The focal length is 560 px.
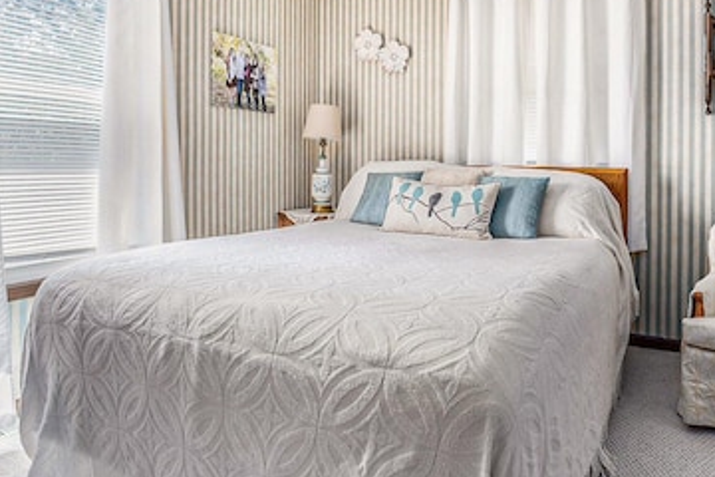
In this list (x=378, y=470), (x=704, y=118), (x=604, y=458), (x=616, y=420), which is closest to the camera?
(x=378, y=470)

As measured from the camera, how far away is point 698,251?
10.1 feet

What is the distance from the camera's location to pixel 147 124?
2.85 metres

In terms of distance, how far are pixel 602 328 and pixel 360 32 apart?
9.27ft

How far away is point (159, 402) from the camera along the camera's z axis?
160cm

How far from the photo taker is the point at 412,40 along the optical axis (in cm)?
377

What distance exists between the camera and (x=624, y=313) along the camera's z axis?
8.40 ft

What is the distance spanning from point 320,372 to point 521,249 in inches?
49.3

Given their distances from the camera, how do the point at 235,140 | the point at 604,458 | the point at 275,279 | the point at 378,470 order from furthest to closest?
the point at 235,140 > the point at 604,458 > the point at 275,279 > the point at 378,470

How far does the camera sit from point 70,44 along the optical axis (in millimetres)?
2647

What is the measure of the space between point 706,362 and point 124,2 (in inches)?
120

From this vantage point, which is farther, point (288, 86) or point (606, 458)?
point (288, 86)

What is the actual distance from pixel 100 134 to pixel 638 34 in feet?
9.64

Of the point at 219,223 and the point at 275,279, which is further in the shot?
the point at 219,223

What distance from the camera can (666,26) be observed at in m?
2.99

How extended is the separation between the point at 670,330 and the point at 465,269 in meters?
2.10

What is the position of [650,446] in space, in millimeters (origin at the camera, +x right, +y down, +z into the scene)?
(1139, 791, 2174)

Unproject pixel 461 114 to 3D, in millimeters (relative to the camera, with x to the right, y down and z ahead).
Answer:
(704, -832, 3601)

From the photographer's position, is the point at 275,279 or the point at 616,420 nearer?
the point at 275,279

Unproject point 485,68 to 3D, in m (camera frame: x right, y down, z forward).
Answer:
(0.84, -1.11, 3.47)

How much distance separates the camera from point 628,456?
6.91ft

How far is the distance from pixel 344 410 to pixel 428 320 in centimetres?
26

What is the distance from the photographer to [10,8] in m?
2.42
